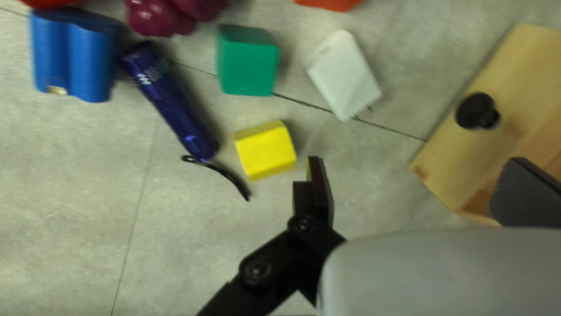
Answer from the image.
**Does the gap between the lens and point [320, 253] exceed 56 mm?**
yes

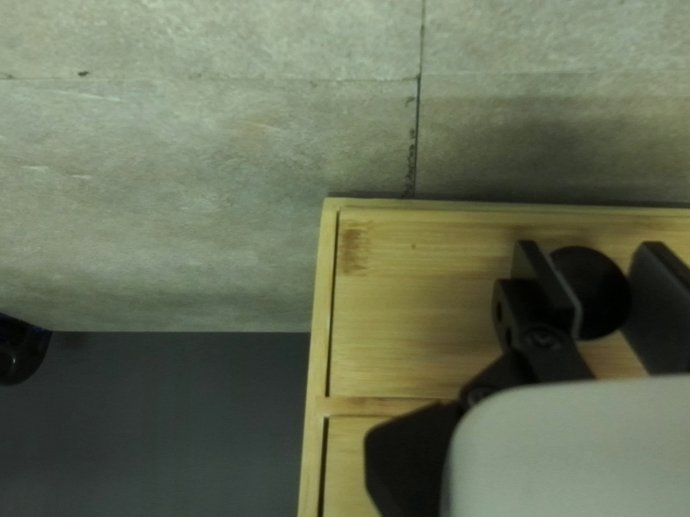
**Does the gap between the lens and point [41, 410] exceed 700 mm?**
no

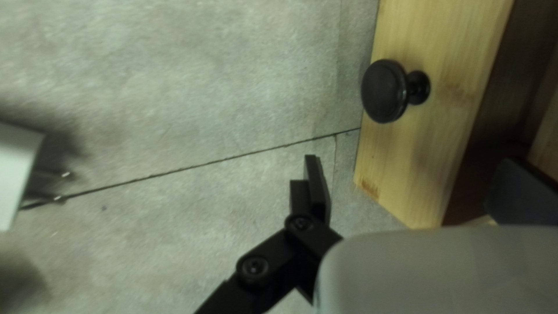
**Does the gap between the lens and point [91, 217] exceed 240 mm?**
no

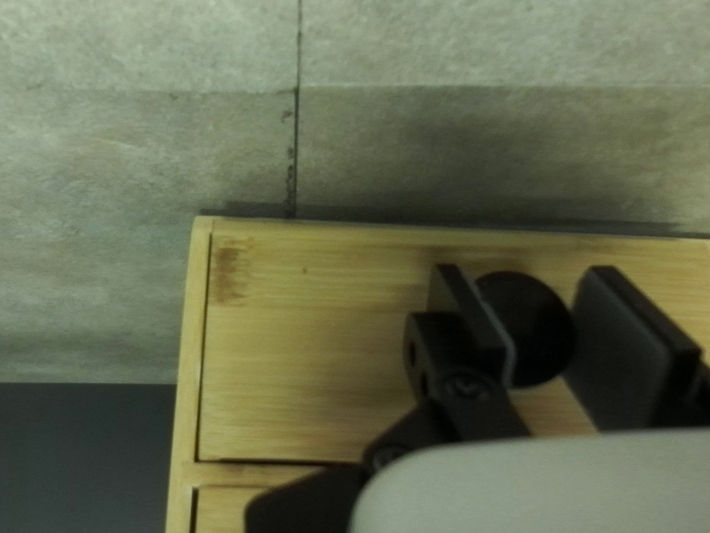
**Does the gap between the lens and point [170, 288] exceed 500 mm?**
no

